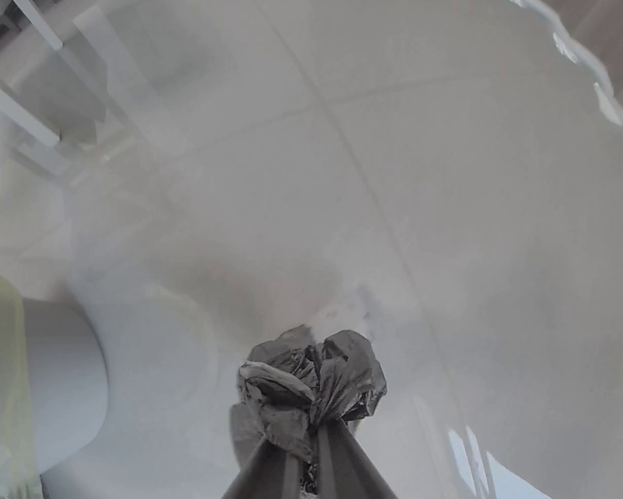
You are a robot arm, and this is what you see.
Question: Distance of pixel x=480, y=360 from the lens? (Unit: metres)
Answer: About 0.237 metres.

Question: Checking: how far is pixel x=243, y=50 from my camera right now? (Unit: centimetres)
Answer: Its depth is about 33.3 centimetres.

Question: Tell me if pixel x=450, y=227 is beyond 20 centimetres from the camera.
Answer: yes

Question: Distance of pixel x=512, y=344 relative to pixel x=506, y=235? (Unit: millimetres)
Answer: Approximately 124 millimetres.

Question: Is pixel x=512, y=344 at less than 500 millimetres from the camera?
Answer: yes

